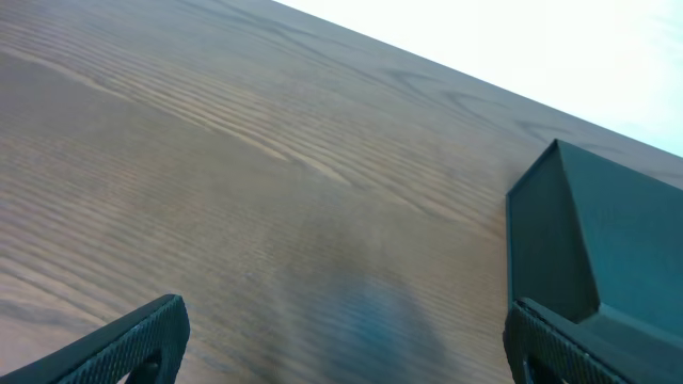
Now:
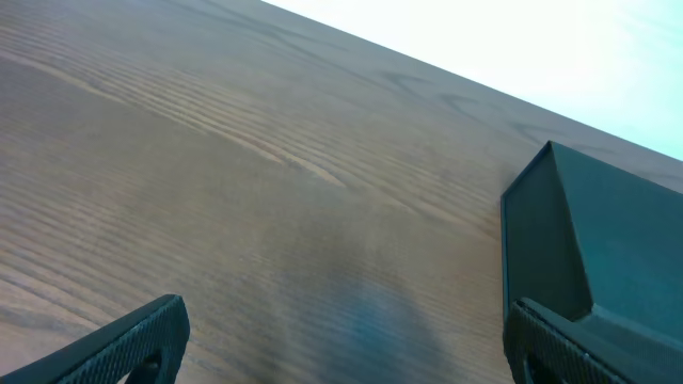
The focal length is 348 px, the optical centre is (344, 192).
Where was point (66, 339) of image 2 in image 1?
[74, 334]
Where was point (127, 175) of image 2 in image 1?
[132, 172]
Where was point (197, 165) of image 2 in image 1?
[202, 162]
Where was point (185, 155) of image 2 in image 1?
[190, 152]
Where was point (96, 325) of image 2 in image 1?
[102, 321]
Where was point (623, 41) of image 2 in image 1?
[631, 38]
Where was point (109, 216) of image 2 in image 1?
[114, 212]
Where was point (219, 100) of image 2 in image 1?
[223, 97]
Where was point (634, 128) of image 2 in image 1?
[641, 126]
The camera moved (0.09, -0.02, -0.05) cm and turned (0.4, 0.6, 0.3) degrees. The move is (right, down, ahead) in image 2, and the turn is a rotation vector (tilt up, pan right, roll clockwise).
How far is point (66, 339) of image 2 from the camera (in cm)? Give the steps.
Same point in image 1: (74, 334)
Lens distortion: small
Without the rotation = (74, 334) rotated by (-0.4, -0.6, -0.3) degrees = (68, 339)
Disparity in x = 68 - 66 = 2 px, too small to triangulate
Depth by eye ~ 18.7 cm
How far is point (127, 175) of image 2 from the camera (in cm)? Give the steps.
Same point in image 1: (132, 172)
Lens distortion: small
Without the rotation = (132, 172) rotated by (-0.4, -0.6, -0.3) degrees = (127, 175)
Disparity in x = 127 - 127 = 0 px, too small to triangulate
Depth by eye ~ 26.9 cm
